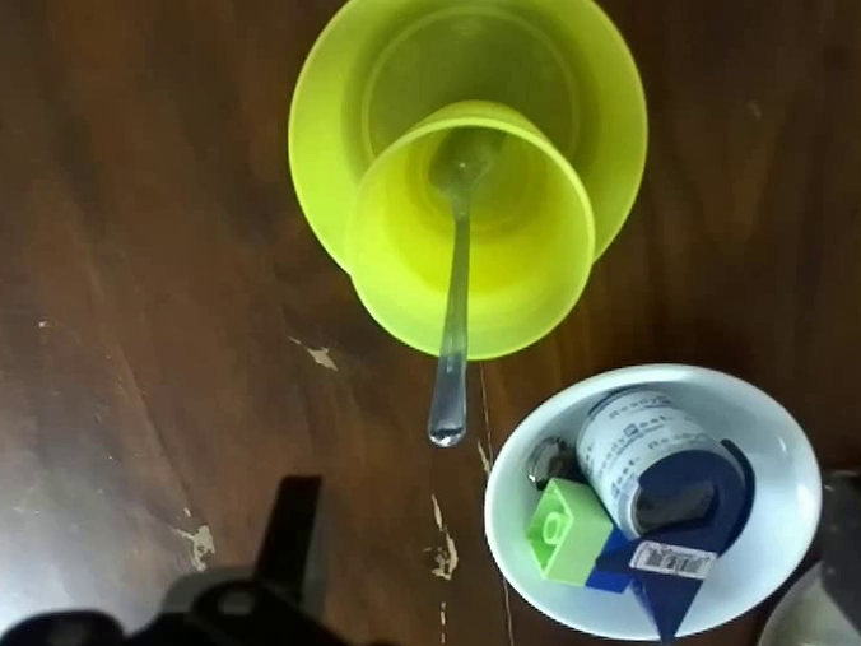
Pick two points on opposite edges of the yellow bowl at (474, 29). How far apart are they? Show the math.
Actual size ≈ 12.6 cm
Edges: (289, 116), (643, 98)
Size in the image = √((643 − 289)² + (116 − 98)²) = 354 px
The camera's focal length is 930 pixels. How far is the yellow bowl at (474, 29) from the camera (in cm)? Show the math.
Distance = focal length × actual size ÷ size in the image = 930 × 12.6 ÷ 354 = 33.1 cm
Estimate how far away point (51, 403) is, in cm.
43.7
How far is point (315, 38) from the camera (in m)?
0.35
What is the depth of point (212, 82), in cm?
36.1
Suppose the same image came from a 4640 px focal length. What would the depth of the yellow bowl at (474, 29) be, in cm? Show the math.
Distance = focal length × actual size ÷ size in the image = 4640 × 12.6 ÷ 354 = 165.2 cm
